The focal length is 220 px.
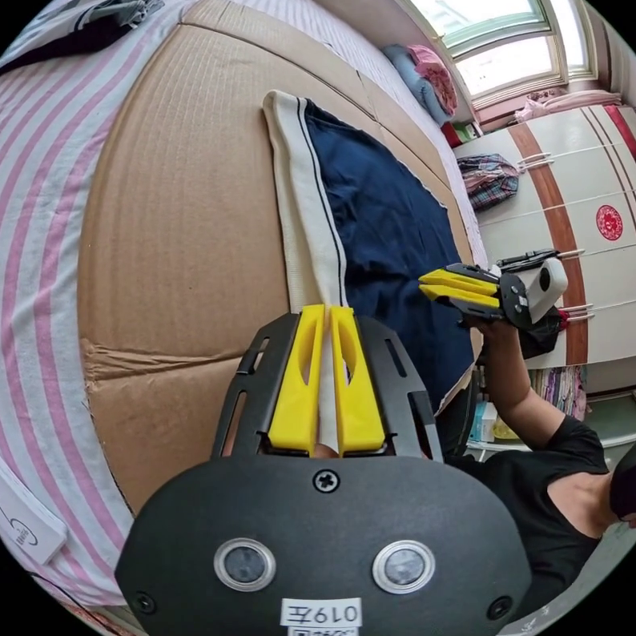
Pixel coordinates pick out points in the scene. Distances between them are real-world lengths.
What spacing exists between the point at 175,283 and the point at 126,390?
0.515 feet

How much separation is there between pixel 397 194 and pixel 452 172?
228.1 centimetres

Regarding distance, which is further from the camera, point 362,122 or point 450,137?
point 450,137

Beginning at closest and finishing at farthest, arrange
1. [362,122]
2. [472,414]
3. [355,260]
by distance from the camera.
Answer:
[355,260] < [362,122] < [472,414]

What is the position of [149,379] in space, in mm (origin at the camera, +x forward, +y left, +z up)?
(238, 218, -81)

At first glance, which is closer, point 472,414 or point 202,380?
point 202,380

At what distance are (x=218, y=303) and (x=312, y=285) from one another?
0.548 feet

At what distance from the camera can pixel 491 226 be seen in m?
3.328

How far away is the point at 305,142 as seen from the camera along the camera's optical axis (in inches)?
16.38

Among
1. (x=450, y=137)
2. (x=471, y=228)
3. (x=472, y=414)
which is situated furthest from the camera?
(x=450, y=137)

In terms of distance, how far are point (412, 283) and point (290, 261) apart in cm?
47.9

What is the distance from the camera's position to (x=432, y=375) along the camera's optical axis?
2.607 feet

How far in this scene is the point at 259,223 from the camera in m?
0.368

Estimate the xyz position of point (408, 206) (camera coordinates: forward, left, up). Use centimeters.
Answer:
(78.9, -36.4, 44.4)

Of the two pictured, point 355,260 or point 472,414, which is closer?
point 355,260

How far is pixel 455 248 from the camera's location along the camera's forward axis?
1205 mm

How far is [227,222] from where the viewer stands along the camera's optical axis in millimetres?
328

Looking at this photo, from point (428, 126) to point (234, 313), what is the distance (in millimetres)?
2945

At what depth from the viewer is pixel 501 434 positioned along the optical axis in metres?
2.949

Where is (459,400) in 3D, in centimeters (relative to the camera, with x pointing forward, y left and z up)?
(143.7, -105.9, -62.7)

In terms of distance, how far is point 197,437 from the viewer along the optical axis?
26.7 centimetres

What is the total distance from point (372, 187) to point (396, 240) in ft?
0.598

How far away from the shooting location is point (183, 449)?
0.251 meters
